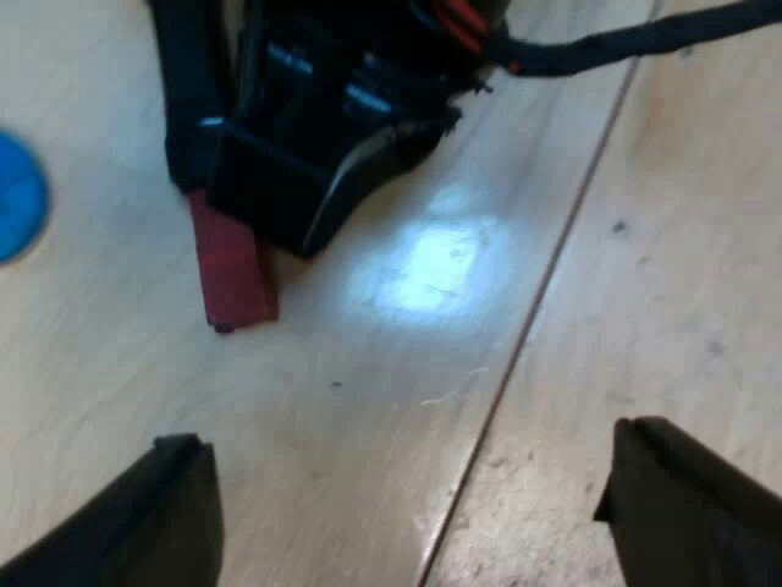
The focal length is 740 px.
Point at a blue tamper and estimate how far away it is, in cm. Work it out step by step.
Location: (18, 196)
Endpoints: (25, 142), (25, 250)
Apparent size = 250 - 142 = 108 px
True size ≈ 3.6 cm
Depth = focal length * true size / apparent size = 740 * 3.6 / 108 = 24.7 cm
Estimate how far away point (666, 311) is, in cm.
26.8
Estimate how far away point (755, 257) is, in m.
0.270
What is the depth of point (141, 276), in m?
0.261
